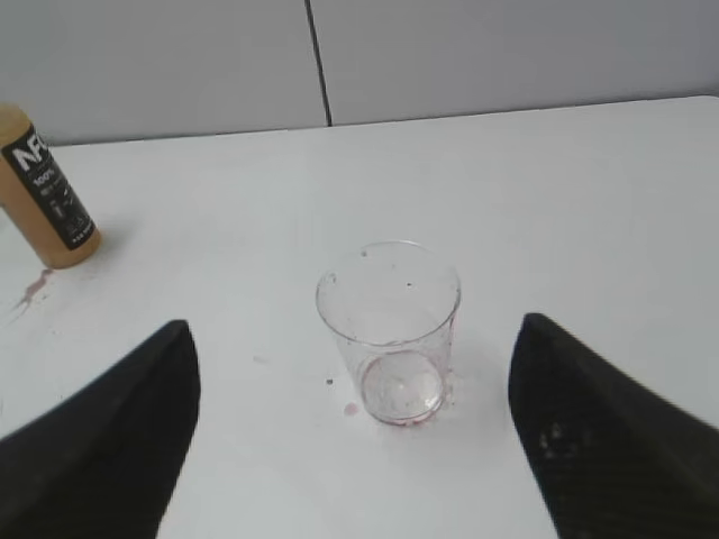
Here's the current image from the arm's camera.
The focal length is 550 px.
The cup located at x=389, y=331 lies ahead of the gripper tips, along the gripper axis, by 0.21 m.
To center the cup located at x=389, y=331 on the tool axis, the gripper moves 0.02 m right and 0.13 m down.
